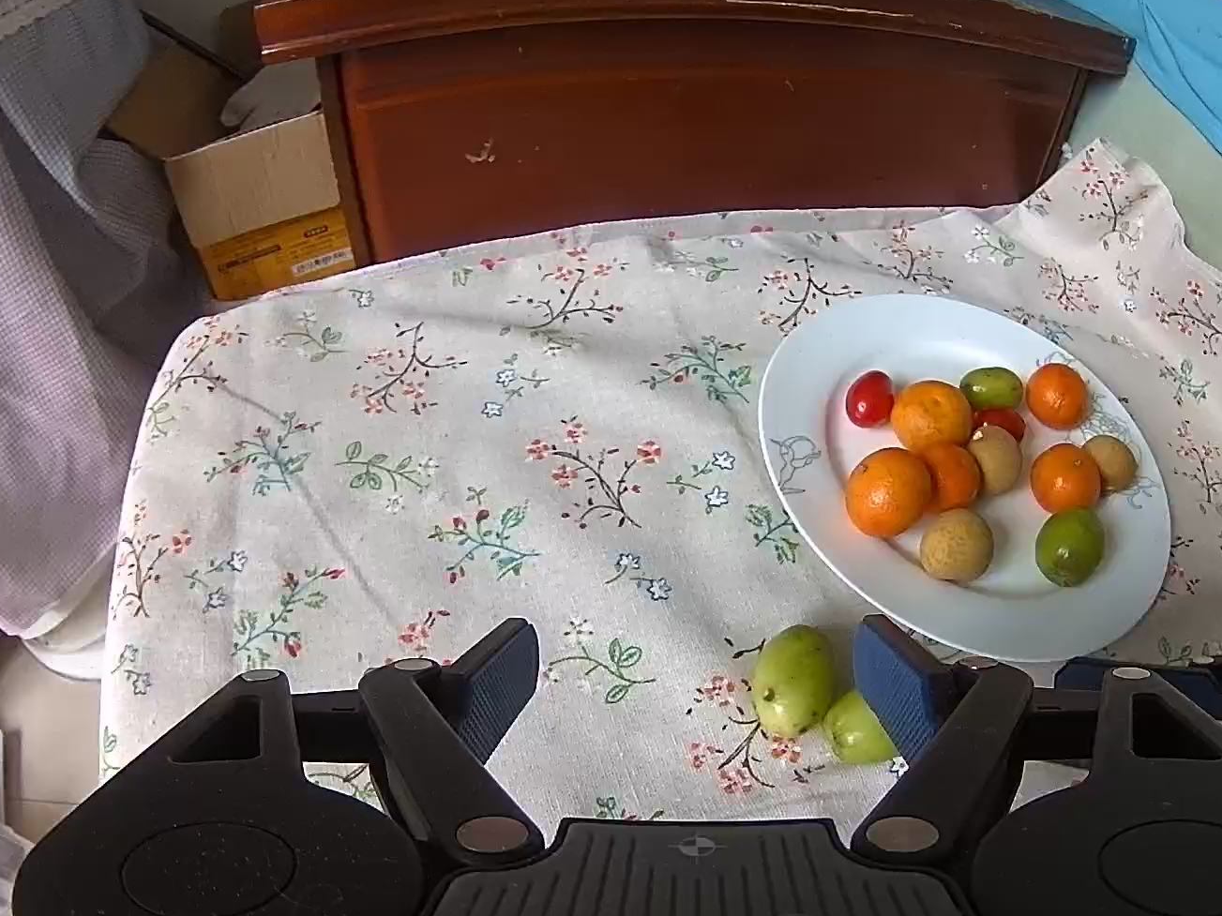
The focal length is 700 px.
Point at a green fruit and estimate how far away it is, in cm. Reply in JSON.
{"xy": [789, 683], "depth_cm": 20.9}
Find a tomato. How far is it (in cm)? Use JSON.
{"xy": [867, 404], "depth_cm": 29.1}
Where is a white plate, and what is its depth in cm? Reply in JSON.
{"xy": [1013, 611], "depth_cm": 24.4}
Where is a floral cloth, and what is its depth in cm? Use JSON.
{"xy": [377, 463], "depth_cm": 27.0}
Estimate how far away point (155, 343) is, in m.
0.393
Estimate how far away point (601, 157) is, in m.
0.327
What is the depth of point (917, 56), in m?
0.324
